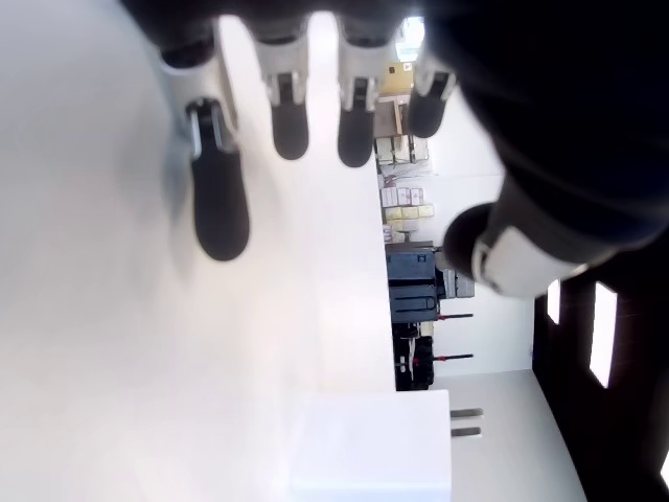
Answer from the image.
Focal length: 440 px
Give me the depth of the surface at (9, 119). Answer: 5.2 cm
